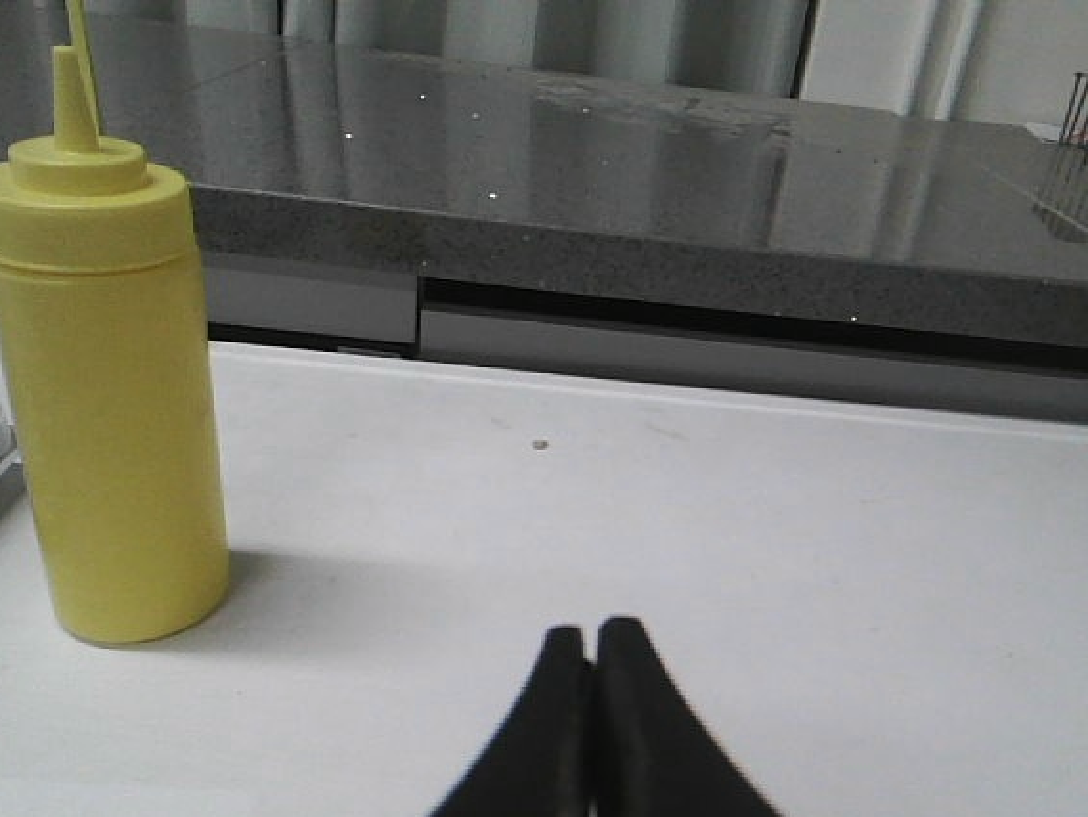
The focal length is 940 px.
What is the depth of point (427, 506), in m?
0.447
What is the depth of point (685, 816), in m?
0.073
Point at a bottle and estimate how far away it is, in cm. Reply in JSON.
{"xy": [108, 393], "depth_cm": 29.1}
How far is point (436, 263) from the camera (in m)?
0.548
